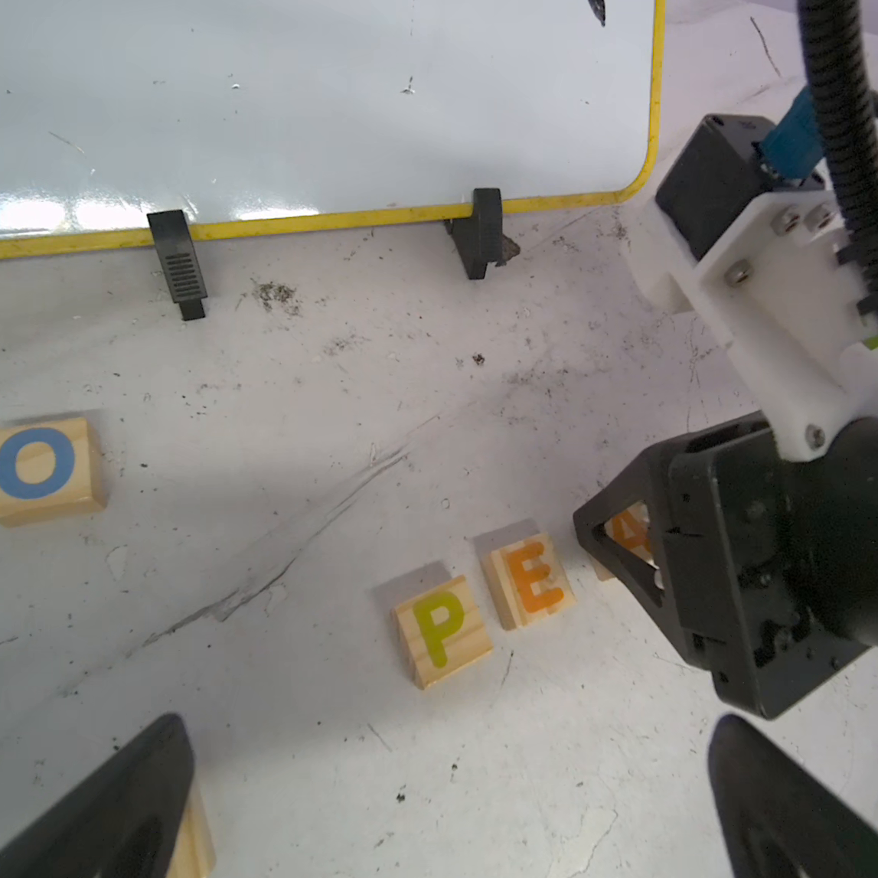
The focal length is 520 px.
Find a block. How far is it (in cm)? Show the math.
Position in the image: (43, 461)
Edge pixels: (33, 424), (49, 518)
Size in the image = √((49 − 33)² + (518 − 424)²) = 95 px
True size ≈ 3.1 cm
Distance from the camera = focal length × true size ÷ size in the image = 520 × 3.1 ÷ 95 = 17.0 cm
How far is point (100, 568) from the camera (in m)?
0.183
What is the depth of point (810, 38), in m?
0.103
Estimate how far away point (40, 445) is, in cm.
17.8
